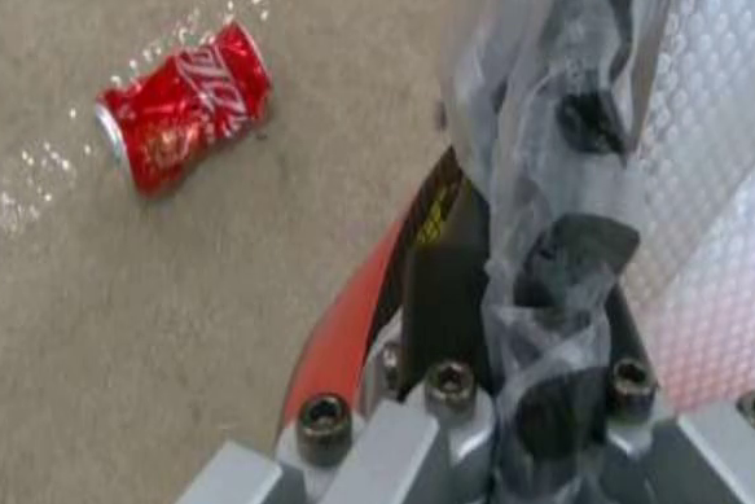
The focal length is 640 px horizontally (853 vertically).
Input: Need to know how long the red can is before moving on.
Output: around 11.8 centimetres
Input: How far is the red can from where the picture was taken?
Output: Close to 48.7 centimetres.
